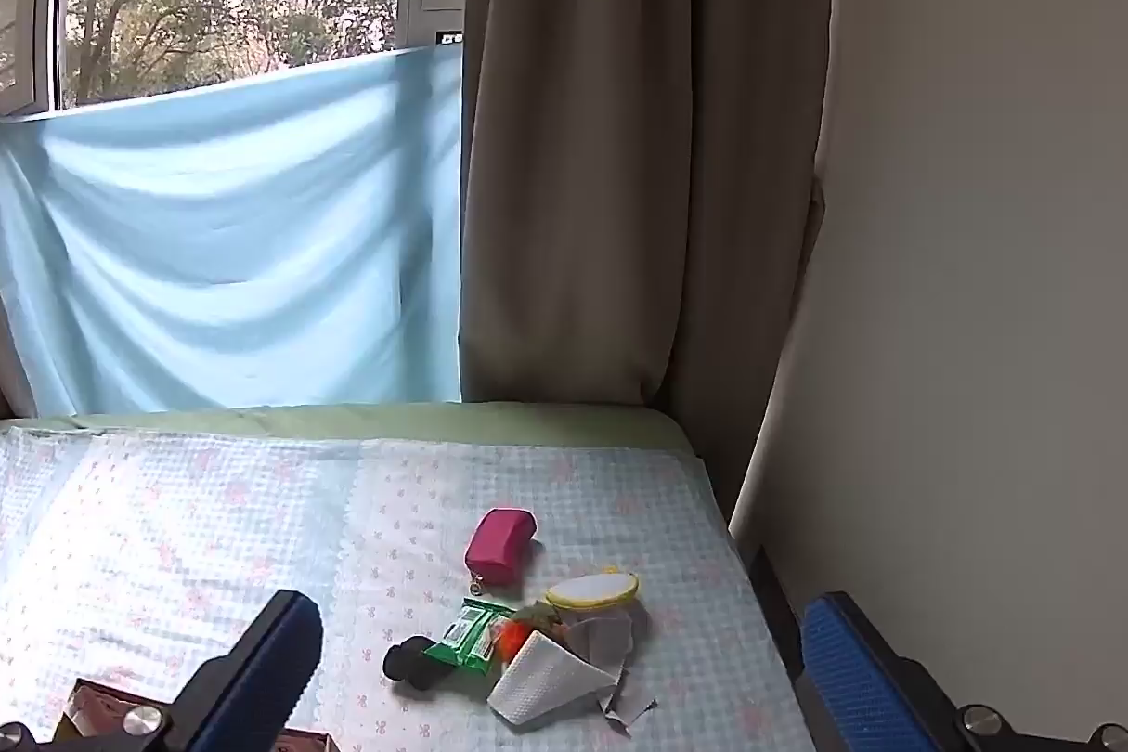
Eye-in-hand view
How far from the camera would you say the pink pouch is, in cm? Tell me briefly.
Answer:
71.6 cm or so.
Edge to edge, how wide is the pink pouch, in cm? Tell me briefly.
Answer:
7.4 cm or so.
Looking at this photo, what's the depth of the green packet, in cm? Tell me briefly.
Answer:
Somewhere near 59.0 cm.
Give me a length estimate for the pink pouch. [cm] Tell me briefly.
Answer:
Approximately 10.6 cm.
